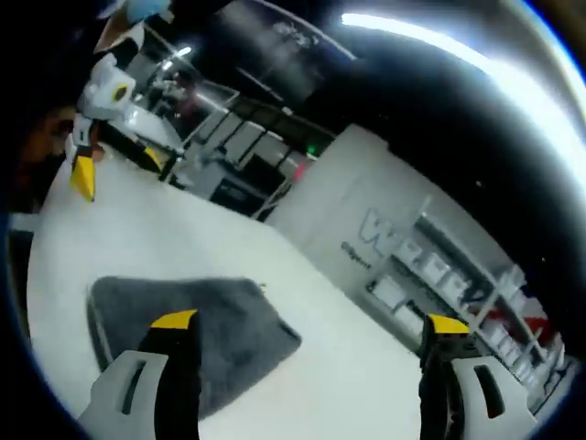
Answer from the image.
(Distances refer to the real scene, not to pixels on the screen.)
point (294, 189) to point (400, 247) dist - 1.7 m
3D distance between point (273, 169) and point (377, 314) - 3.0 m
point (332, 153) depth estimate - 2.8 m
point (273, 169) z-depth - 3.5 m
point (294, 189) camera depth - 2.9 m
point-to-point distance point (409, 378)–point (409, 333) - 1.7 m
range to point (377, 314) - 2.3 m
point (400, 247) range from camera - 2.1 m
